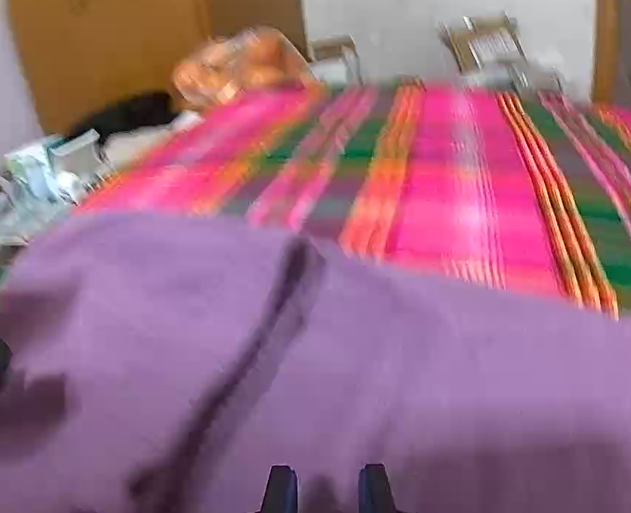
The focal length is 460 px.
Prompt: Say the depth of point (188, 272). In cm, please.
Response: 21.9 cm.

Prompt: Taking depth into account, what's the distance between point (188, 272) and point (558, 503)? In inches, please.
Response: 7.4 in.

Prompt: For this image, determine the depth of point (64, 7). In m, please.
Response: 1.088 m.

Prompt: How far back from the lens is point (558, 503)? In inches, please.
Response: 4.5 in.

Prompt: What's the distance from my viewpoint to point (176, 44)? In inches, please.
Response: 41.8 in.

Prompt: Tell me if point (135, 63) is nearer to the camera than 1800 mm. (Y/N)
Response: Y.

